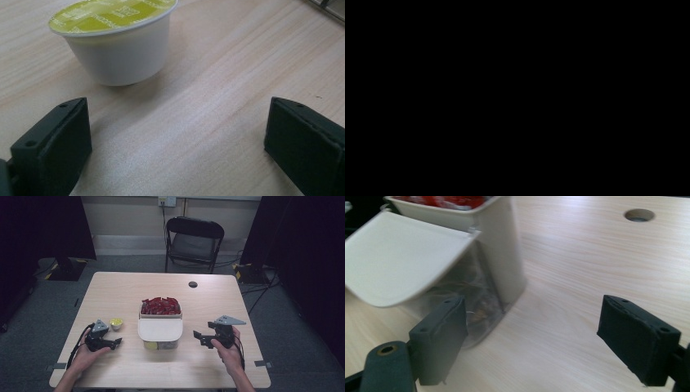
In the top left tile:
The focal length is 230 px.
The estimated depth of the yellow-green foil lid seen at [114, 13] from the camera is 87 mm.
The distance from the camera to the spot at [238, 12] is 152 mm.
In this image, the depth of the spot at [225, 186] is roughly 100 mm.
Measured point to point, the spot at [109, 134] and the yellow-green foil lid seen at [114, 13] are 55 mm apart.
The camera is separated from the spot at [116, 159] by 103 mm.
The image puts the spot at [109, 134] at a depth of 108 mm.
Along the camera's viewing axis, the spot at [207, 111] is 117 mm out.
